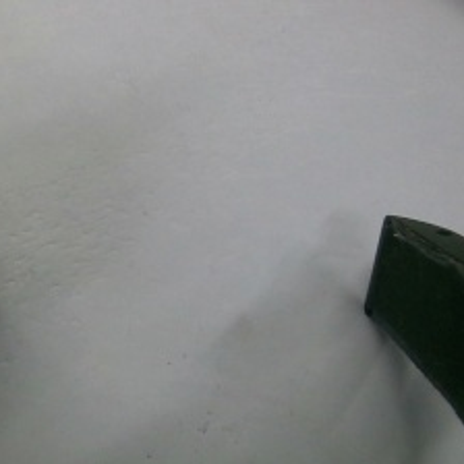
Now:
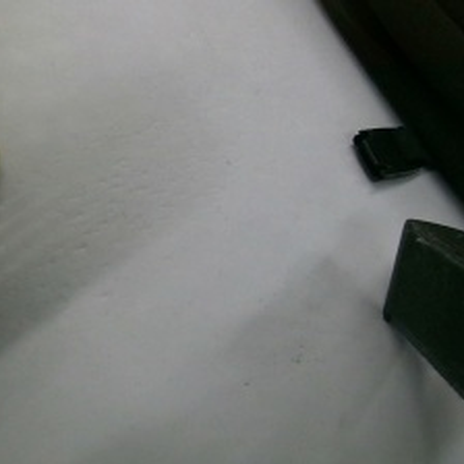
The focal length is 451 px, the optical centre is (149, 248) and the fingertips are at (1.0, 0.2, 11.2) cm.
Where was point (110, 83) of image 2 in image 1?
[29, 129]
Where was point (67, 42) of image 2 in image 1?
out of view
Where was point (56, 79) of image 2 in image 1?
out of view
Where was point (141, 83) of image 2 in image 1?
[62, 129]
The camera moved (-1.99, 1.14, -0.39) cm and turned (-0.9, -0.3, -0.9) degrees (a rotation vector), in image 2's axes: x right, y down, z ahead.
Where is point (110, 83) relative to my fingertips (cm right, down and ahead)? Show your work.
Match in image 1: (29, 129)
Lens distortion: small
With the camera's turn undone = (29, 129) rotated by (0.9, 0.3, 0.9) degrees = (33, 120)
Shift in x = 33 − 110 = -77 px
Pixels from centre = 33 − 149 = -116 px
Depth = (focal length × move right − pixels from centre × move ahead) ÷ shift = (451 × (-1.99) − (-116) × (-0.39)) ÷ (-77) = (-897.49 − 45.24) ÷ (-77) = -942.73 ÷ (-77) = 12.2 cm
Right of the camera = (x − centre x) × depth ÷ focal length = (110 − 149) × 12.2 ÷ 451 = -1.1 cm
Down from the camera = (y − centre y) × depth ÷ focal length = (83 − 248) × 12.2 ÷ 451 = -4.5 cm
From the fingertips = (right, down, depth) − fingertips = (-1.1, -4.5, 12.2) − (1.0, 0.2, 11.2) = (-2.1, -4.7, 1.0) cm
Between the fingers? no
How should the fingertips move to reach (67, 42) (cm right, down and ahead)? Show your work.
Match in image 1: out of view, so can't triangulate
Depth ≈ 13.0 cm
Right of the camera = (x − centre x) × depth ÷ focal length = (67 − 149) × 13.0 ÷ 451 = -2.4 cm
Down from the camera = (y − centre y) × depth ÷ focal length = (42 − 248) × 13.0 ÷ 451 = -5.9 cm
From the fingertips = (right, down, depth) − fingertips = (-2.4, -5.9, 13.0) − (1.0, 0.2, 11.2) = (-3.4, -6.1, 1.8) cm
Between the fingers? no
